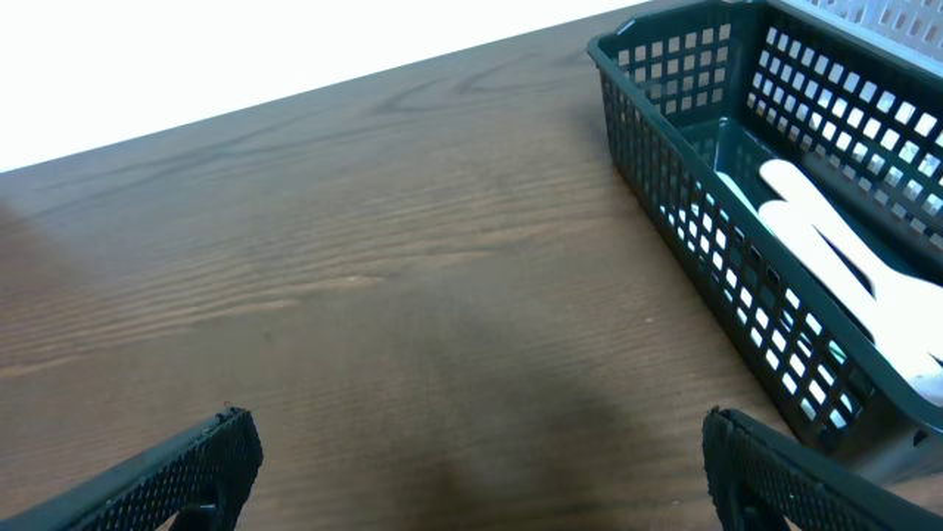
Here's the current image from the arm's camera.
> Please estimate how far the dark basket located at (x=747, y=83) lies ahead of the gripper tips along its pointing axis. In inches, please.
Around 11.6 inches
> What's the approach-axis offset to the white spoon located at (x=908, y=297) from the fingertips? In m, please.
Around 0.133 meters
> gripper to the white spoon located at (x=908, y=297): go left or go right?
Right
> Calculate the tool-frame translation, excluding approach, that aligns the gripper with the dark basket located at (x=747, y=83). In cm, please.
Right by 19.7 centimeters, up by 4.0 centimeters
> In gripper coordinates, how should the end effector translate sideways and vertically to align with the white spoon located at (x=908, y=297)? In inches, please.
Right by 8.4 inches, down by 1.7 inches
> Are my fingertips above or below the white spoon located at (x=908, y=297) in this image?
Below
